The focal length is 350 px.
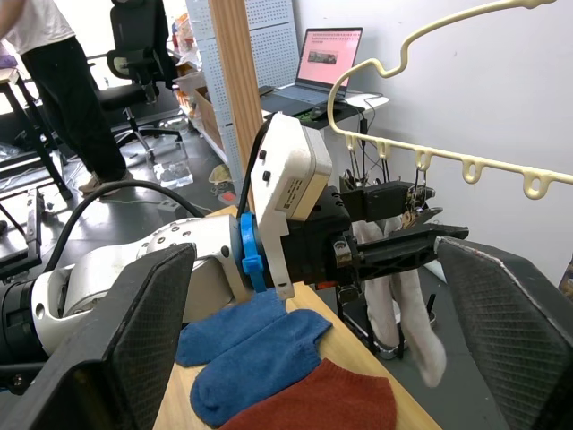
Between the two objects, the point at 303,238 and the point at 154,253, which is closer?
the point at 154,253

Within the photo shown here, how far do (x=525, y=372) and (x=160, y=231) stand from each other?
0.683 feet

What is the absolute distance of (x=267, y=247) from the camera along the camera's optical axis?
0.657 ft

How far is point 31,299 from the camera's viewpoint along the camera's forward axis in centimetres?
21.0

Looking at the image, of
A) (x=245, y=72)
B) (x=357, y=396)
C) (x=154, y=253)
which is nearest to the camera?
(x=154, y=253)

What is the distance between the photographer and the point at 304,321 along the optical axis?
0.425 metres

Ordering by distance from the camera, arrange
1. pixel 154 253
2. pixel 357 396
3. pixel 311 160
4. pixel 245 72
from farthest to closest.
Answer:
pixel 245 72 > pixel 357 396 > pixel 311 160 > pixel 154 253

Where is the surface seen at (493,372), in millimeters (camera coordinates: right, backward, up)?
(47, -78, -36)

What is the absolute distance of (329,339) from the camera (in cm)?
41.0

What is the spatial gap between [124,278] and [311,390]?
0.335 m

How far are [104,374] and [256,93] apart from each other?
19.95 inches

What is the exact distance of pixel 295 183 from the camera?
178 mm

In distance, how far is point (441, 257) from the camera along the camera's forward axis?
0.104m

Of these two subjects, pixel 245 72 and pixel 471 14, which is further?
pixel 245 72

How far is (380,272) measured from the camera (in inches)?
8.71

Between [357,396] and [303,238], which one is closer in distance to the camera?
[303,238]

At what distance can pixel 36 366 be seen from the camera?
195 mm

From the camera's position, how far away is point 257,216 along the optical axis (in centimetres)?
19.6

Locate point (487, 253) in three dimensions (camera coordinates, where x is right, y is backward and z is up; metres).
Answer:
(0.048, -0.083, -0.010)

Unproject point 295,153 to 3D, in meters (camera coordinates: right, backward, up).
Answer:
(0.004, -0.168, 0.029)

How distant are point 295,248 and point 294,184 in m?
0.047

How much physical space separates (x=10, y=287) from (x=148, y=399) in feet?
0.696

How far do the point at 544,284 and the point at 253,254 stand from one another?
0.155 m
